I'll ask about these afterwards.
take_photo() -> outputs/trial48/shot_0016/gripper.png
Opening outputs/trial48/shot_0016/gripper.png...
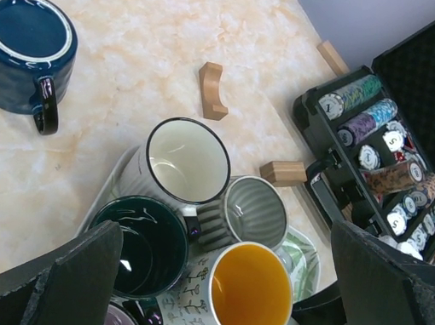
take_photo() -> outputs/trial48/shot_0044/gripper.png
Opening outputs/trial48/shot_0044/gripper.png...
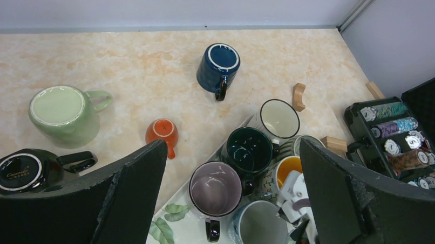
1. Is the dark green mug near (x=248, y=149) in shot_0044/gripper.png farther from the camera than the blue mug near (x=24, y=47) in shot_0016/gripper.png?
Yes.
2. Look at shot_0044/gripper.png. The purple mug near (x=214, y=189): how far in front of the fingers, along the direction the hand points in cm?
9.7 centimetres.
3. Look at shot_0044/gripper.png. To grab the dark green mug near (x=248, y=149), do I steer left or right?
Right.
